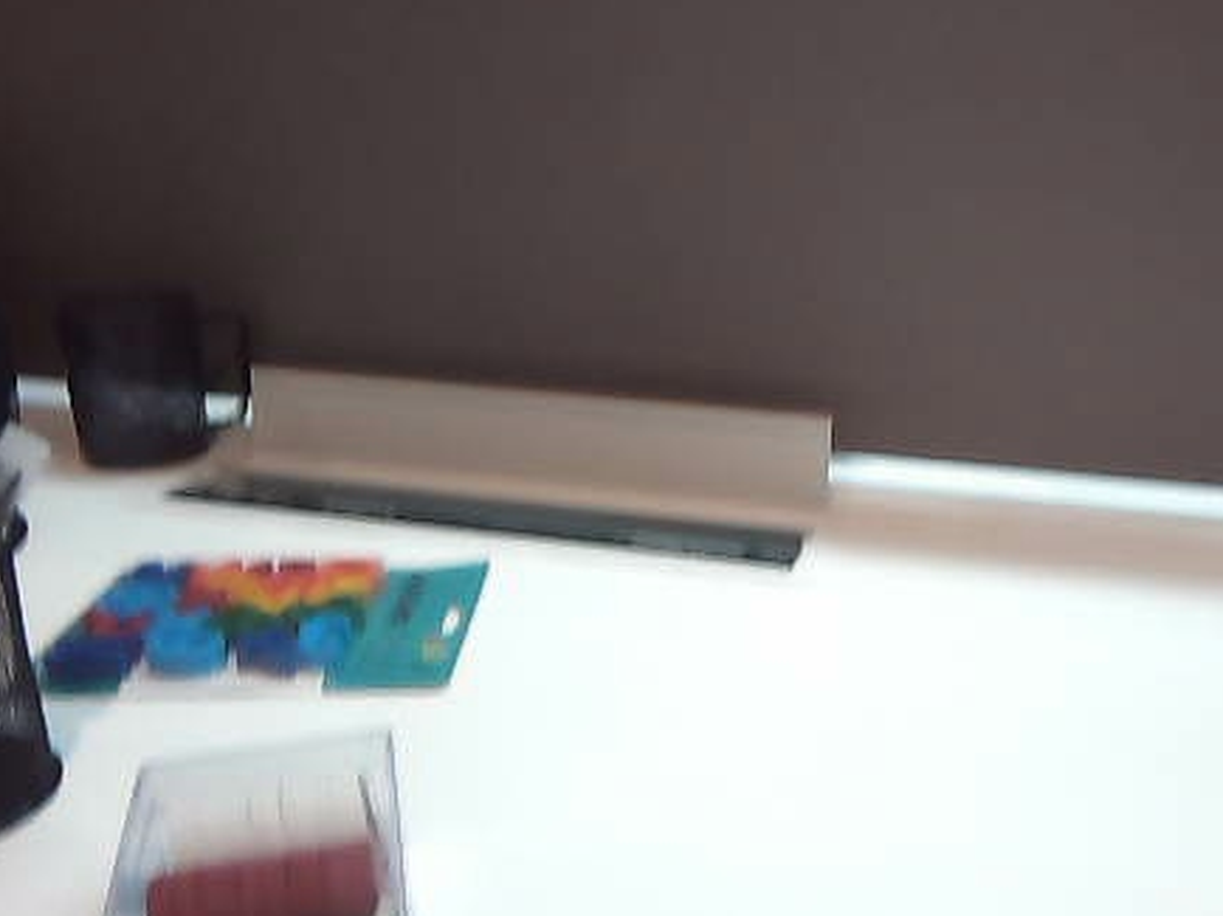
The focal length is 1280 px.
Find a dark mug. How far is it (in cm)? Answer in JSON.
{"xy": [139, 348], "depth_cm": 76.4}
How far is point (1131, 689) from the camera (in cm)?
53.8
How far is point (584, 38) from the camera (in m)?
0.708
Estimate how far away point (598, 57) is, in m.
0.710
